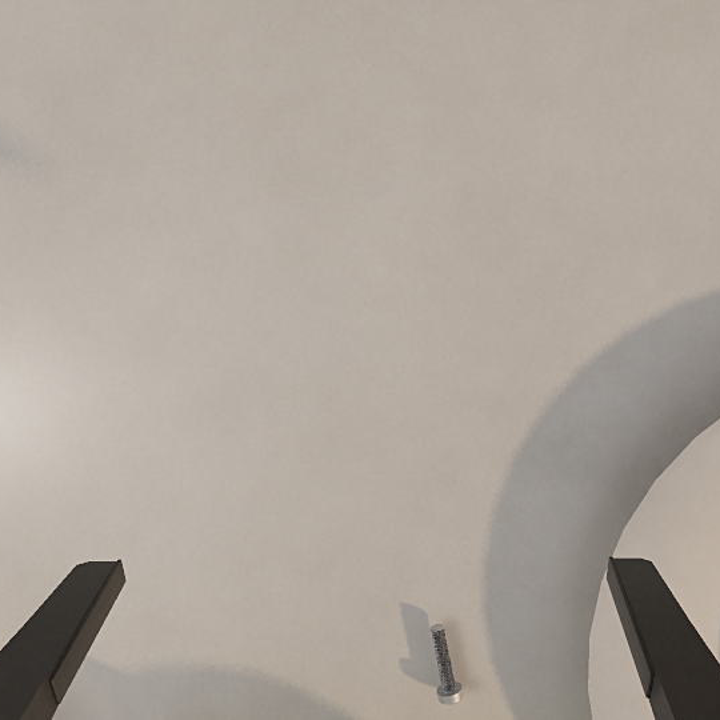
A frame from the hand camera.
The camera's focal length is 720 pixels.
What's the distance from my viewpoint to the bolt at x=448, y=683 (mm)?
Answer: About 206 millimeters
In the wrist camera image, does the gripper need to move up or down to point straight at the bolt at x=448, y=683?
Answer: Down
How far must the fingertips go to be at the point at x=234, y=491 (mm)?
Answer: About 95 millimeters
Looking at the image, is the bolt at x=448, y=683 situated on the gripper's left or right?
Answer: Right
